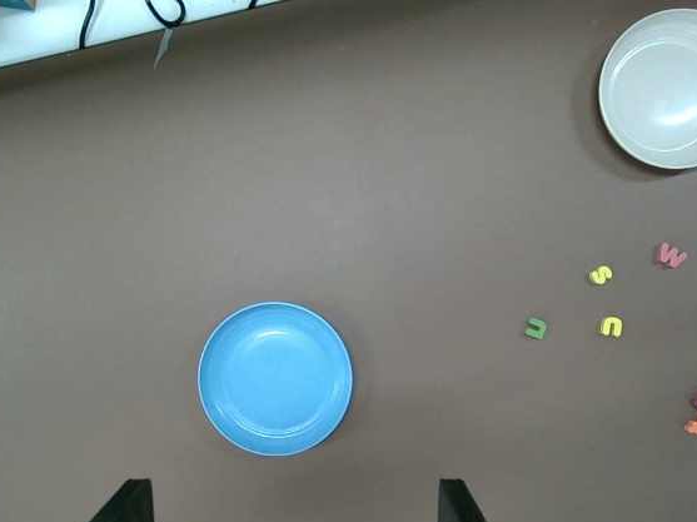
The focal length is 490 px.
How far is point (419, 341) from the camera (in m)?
0.638
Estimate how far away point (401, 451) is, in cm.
64.2
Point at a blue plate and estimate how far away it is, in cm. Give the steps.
Pixel: (275, 368)
Edges: (198, 378), (352, 378)
Size in the image = 352 - 198 = 154 px
Physical size: about 19.7 cm
Distance from the camera = focal length * physical size / size in the image = 490 * 19.7 / 154 = 62.7 cm
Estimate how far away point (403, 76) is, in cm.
62.8
